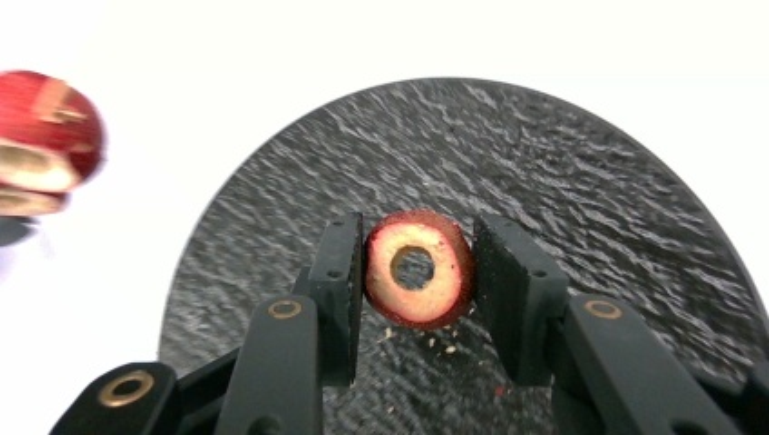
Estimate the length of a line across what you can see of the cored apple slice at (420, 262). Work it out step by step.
Actual size ≈ 2.5 cm
Edges: (418, 327), (422, 211)
Size in the image = √((422 − 418)² + (327 − 211)²) = 116 px
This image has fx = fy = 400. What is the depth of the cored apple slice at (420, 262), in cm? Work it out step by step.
Distance = focal length × actual size ÷ size in the image = 400 × 2.5 ÷ 116 = 8.6 cm
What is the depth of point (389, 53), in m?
0.190
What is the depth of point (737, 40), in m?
0.152
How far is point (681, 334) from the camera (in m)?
0.121
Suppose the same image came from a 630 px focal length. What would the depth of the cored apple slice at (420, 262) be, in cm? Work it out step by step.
Distance = focal length × actual size ÷ size in the image = 630 × 2.5 ÷ 116 = 13.6 cm
